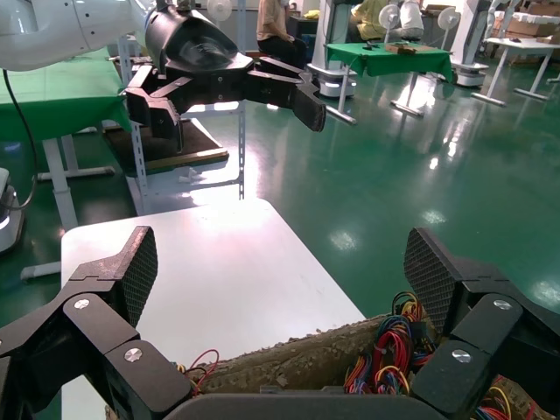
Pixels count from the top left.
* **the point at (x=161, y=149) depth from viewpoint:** 1476mm.
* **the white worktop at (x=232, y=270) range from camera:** 773mm.
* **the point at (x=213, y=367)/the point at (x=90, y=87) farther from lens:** The point at (x=90, y=87).
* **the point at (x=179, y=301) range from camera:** 693mm.
